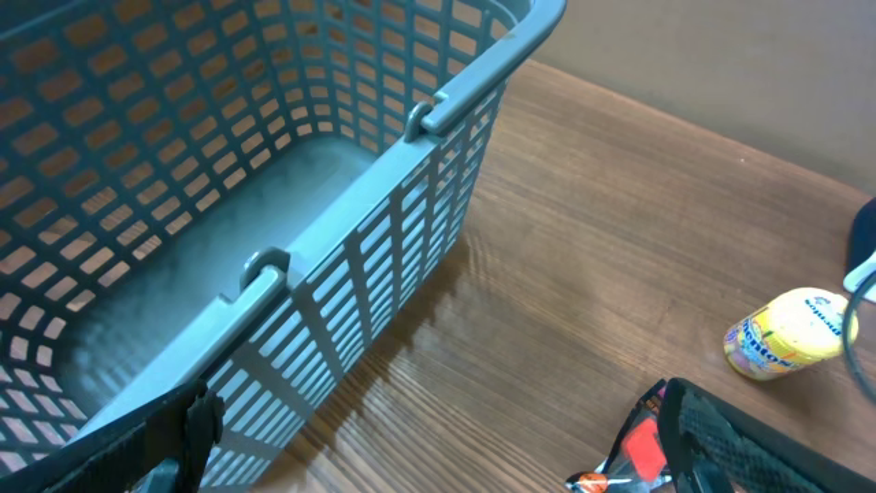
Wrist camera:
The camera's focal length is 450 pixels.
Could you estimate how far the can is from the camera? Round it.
From the viewpoint of this photo, the can is 14 inches away.
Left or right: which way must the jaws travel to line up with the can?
The side of the gripper that the can is on is the right.
